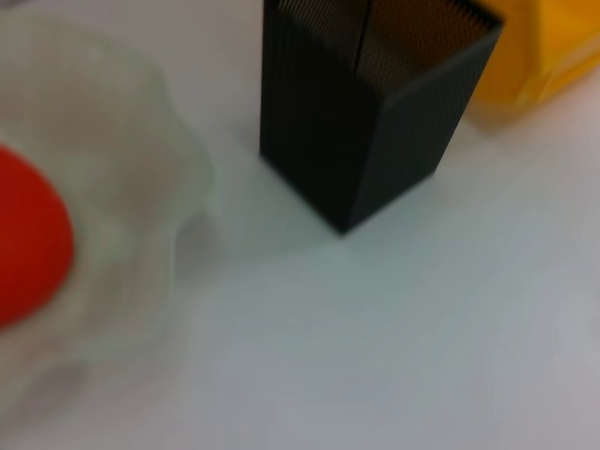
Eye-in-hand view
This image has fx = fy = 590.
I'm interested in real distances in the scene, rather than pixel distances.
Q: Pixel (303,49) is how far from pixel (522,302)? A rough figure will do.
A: 0.16 m
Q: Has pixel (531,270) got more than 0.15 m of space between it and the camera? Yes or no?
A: Yes
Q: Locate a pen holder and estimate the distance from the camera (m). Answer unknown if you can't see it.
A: (379,105), 0.22 m
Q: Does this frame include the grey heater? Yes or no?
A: No
